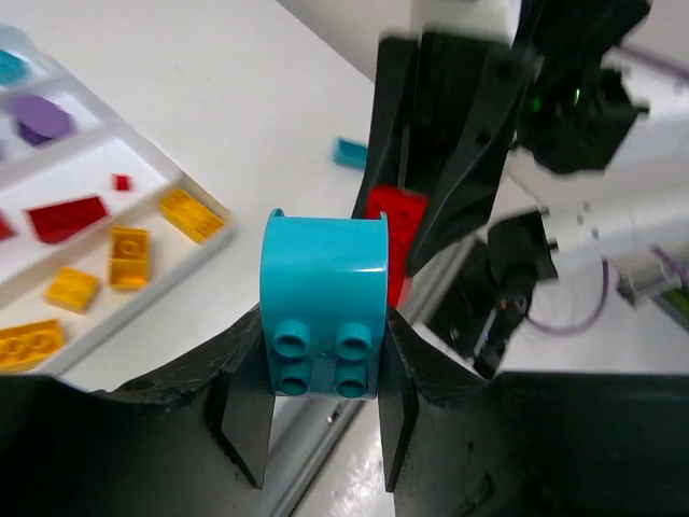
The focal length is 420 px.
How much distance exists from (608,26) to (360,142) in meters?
0.43

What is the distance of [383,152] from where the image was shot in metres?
0.24

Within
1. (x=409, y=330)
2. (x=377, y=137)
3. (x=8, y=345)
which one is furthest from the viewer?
(x=8, y=345)

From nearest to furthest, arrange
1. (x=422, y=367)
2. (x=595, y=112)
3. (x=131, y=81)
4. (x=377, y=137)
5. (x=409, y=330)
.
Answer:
1. (x=422, y=367)
2. (x=409, y=330)
3. (x=377, y=137)
4. (x=595, y=112)
5. (x=131, y=81)

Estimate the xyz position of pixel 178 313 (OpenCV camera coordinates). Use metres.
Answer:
(-0.164, 0.051, 0.416)

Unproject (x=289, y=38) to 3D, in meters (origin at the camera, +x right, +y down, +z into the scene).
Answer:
(-0.095, -0.384, 0.719)

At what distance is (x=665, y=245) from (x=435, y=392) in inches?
18.90

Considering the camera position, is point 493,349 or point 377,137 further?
point 493,349

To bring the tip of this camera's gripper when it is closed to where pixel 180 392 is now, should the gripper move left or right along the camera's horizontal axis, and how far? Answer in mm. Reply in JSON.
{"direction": "left", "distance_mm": 20}

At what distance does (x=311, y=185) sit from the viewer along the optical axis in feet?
1.88

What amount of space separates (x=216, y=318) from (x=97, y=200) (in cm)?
16.3

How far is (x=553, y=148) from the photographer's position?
0.31 metres

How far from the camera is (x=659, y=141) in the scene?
1.044ft

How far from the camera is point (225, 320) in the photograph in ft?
1.42

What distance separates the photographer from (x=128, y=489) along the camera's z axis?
5.2 cm

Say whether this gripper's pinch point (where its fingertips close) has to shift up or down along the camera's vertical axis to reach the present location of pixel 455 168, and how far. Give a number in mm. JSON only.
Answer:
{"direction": "up", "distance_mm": 66}

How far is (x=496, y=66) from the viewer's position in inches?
8.11

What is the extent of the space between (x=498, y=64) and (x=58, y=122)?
431mm

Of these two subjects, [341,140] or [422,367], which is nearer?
[422,367]

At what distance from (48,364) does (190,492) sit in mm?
339

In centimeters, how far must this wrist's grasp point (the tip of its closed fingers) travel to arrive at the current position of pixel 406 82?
14.6

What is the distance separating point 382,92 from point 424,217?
2.99 inches

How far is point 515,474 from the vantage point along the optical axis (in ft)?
0.13

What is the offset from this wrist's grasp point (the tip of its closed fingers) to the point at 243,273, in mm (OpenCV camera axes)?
(-105, -5, 319)

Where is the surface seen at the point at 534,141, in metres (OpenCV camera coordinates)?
(0.140, -0.089, 0.311)

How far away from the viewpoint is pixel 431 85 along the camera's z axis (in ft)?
0.78

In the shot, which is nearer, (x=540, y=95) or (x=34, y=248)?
(x=540, y=95)
